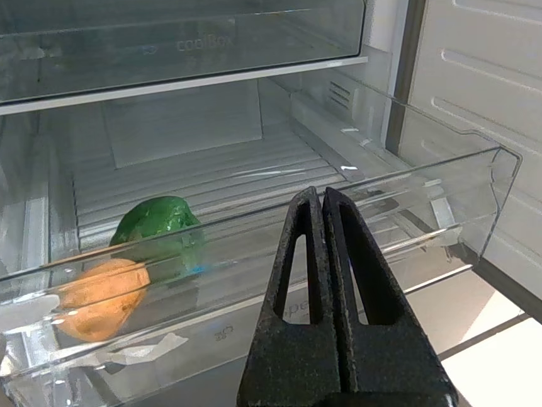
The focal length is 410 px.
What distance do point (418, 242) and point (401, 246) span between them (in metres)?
0.024

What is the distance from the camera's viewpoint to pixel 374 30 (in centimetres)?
44.8

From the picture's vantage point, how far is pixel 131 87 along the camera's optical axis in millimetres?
409

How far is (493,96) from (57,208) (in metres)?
0.460

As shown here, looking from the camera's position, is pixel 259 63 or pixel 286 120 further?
pixel 286 120

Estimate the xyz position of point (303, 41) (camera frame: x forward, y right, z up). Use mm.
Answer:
(462, 36, 183)

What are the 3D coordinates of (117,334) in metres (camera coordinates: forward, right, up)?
(0.251, -0.095, -0.081)

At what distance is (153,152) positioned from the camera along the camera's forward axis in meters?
0.564

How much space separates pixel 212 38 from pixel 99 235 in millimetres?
250

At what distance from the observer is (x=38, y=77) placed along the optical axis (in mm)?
386

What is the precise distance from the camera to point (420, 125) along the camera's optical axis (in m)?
0.441

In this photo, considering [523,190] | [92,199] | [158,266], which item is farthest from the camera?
[92,199]

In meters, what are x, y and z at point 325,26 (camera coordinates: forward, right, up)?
(0.464, 0.062, 0.202)

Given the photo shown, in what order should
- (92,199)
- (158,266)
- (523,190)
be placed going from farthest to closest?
(92,199) > (523,190) > (158,266)

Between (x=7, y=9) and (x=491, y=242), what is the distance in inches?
19.87

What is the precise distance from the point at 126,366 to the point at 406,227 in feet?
0.775

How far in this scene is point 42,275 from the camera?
0.739 ft

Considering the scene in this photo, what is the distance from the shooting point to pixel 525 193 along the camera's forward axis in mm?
364

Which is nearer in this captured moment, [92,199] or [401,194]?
[401,194]

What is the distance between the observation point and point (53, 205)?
44.2 centimetres

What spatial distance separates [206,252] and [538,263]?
1.045 ft

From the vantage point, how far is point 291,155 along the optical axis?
1.901 ft
